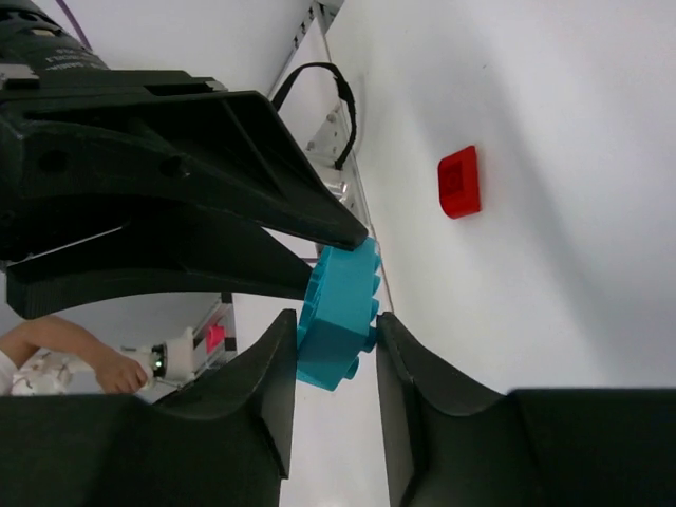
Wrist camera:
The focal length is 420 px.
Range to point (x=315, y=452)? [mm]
582 millimetres
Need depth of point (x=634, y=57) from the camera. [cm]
27.6 centimetres
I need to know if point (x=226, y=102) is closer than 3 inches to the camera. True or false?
False
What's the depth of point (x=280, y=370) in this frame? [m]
0.090 metres
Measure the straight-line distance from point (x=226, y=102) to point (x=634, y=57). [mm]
276 millimetres
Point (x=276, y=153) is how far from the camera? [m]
0.182 metres
